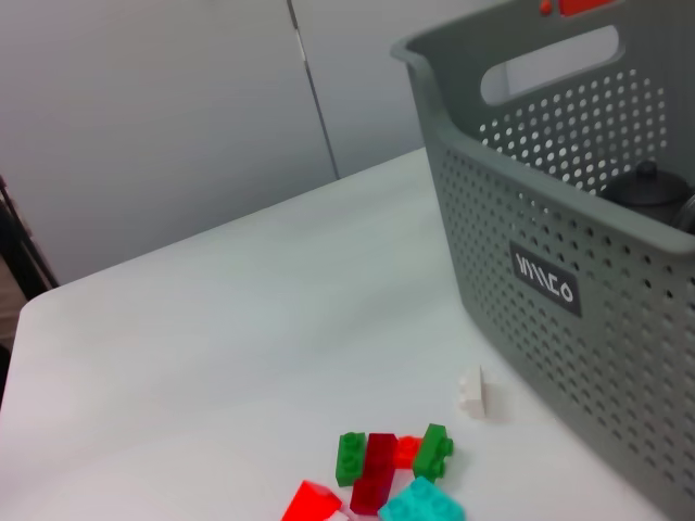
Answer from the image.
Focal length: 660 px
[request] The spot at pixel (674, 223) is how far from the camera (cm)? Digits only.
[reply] 41.2
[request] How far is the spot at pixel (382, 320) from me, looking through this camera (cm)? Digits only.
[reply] 49.2
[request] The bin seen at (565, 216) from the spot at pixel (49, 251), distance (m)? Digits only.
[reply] 0.708
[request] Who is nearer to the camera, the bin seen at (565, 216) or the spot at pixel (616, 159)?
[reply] bin seen at (565, 216)
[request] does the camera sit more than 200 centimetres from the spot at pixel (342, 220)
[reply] no
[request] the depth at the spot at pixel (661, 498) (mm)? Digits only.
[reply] 288
